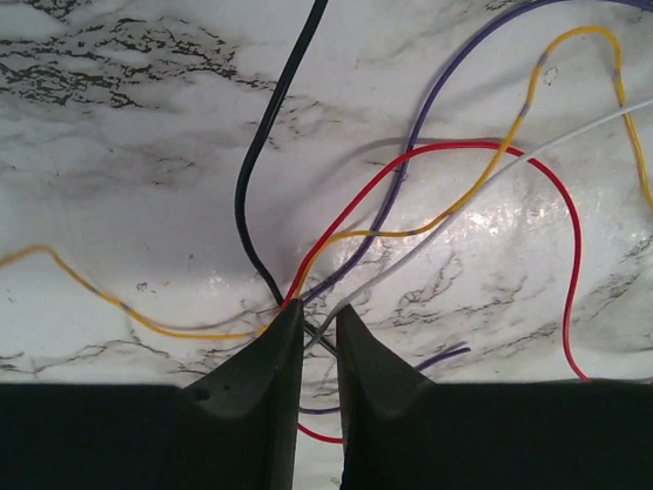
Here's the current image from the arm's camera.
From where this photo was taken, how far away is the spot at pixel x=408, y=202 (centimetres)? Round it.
15 centimetres
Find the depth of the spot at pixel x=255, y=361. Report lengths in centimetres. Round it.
9 centimetres
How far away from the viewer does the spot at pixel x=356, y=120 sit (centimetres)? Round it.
14 centimetres
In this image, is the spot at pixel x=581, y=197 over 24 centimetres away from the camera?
No
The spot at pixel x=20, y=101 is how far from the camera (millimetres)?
122 millimetres
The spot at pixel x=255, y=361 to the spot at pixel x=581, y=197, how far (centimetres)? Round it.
13 centimetres
